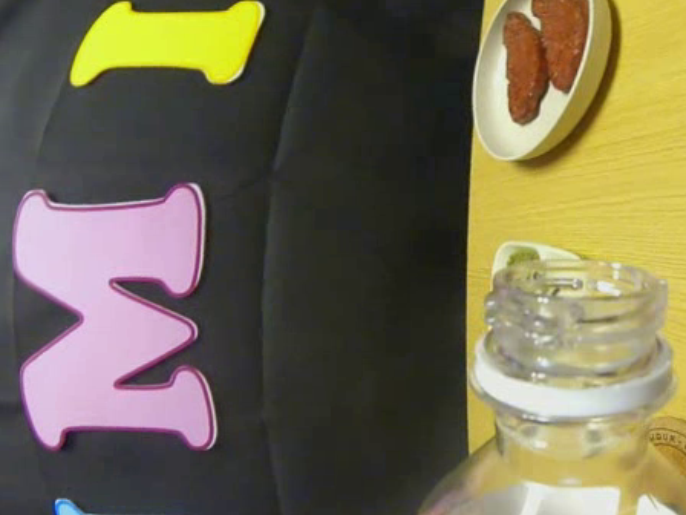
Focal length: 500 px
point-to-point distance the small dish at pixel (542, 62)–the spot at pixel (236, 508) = 686 mm
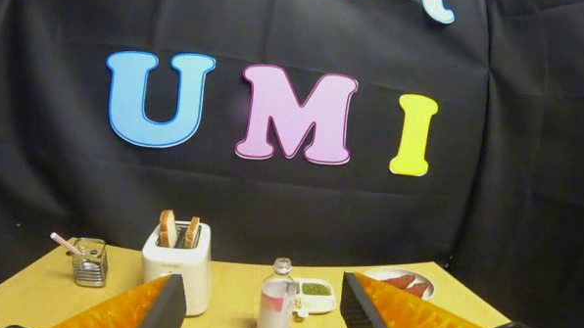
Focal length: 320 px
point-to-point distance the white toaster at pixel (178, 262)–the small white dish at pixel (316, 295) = 340 mm
